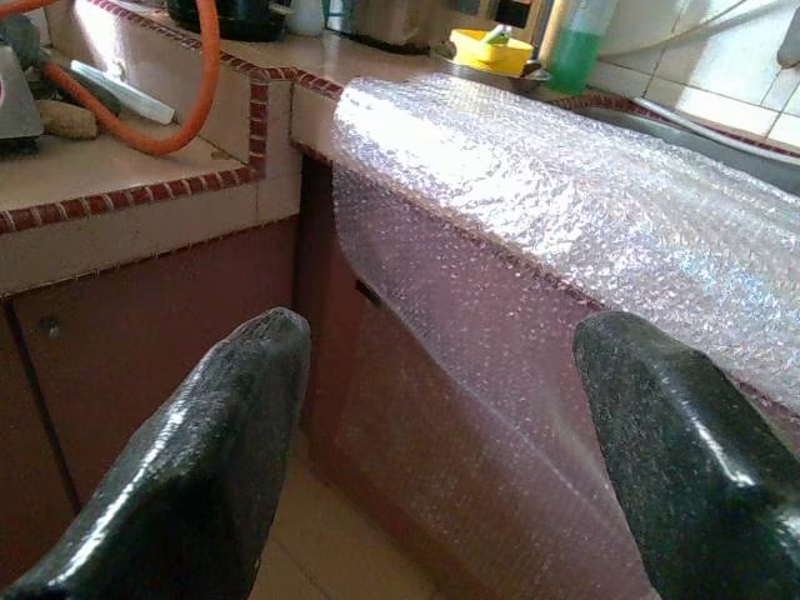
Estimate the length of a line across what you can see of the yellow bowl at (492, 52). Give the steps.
Actual size ≈ 9.1 cm
Endpoints: (456, 44), (526, 60)
Apparent size = √((526 − 456)² + (60 − 44)²) = 72 px
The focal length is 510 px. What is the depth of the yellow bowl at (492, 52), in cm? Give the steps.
Depth = focal length × actual size / apparent size = 510 × 9.1 / 72 = 64.5 cm
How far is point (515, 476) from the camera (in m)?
0.561
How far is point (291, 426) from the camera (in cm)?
9.3
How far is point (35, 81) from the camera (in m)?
0.556
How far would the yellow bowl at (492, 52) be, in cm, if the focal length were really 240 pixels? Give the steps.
Depth = focal length × actual size / apparent size = 240 × 9.1 / 72 = 30.3 cm
